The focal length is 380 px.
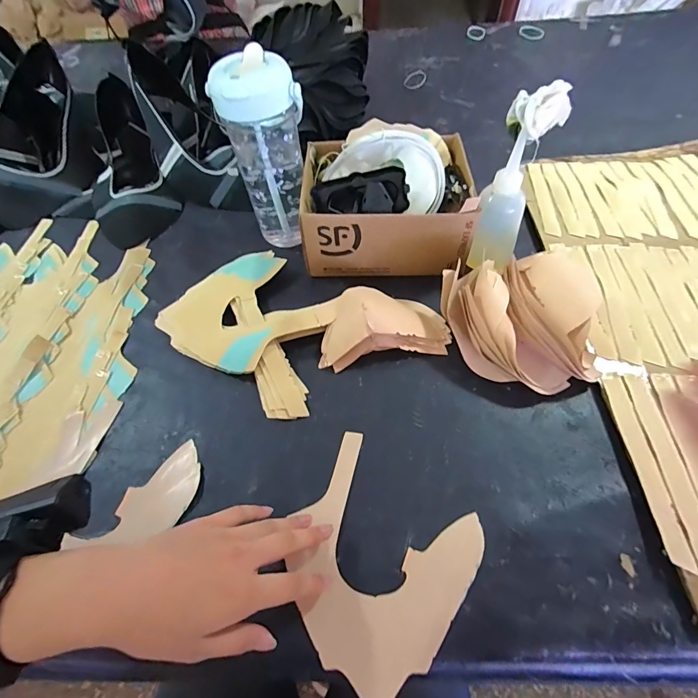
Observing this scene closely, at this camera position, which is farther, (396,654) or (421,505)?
(421,505)

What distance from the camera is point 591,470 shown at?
1.156 feet

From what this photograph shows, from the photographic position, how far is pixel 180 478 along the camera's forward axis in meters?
0.368

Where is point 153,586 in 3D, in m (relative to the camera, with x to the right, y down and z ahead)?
(-0.121, 0.146, 0.231)

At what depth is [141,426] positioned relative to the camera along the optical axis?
40.8 centimetres

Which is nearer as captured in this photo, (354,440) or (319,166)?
(354,440)

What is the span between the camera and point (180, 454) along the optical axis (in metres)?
0.382

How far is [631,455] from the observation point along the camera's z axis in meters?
0.352

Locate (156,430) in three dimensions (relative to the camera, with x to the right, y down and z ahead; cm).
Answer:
(-20.6, 8.8, 40.3)

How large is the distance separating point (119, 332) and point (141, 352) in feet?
0.148

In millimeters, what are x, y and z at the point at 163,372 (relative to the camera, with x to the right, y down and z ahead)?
(-219, 28, 444)

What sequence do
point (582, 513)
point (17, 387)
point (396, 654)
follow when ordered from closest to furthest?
point (396, 654), point (582, 513), point (17, 387)

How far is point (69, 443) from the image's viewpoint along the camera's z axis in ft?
1.286

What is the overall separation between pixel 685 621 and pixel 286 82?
0.587 metres

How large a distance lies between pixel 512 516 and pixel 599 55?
997 mm

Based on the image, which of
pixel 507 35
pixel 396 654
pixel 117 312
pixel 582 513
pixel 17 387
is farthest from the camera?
pixel 507 35

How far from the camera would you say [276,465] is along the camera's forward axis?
376 millimetres

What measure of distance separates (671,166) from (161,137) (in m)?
0.774

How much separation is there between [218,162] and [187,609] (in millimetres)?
581

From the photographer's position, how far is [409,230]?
43.2 centimetres

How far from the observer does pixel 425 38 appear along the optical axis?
0.900 m

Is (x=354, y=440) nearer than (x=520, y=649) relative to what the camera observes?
No

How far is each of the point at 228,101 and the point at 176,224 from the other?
0.847 feet
